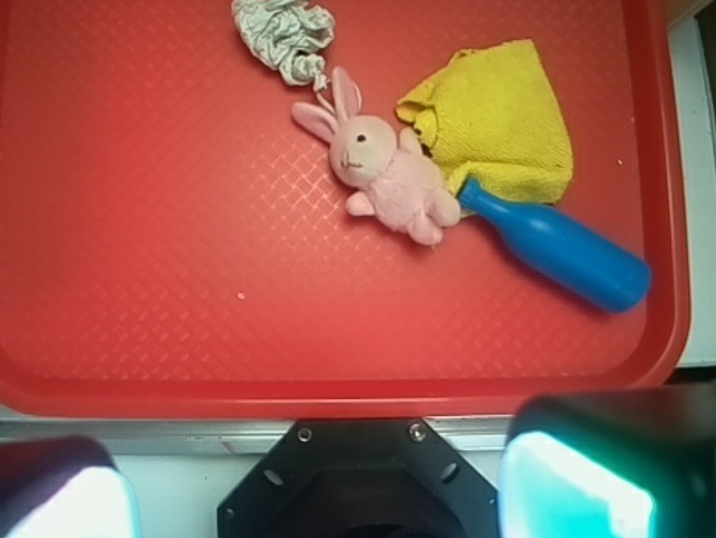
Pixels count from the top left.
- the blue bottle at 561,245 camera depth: 27.2 cm.
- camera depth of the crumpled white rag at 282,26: 26.8 cm.
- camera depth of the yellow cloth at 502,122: 27.8 cm.
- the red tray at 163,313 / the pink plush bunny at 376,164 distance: 14.2 cm.
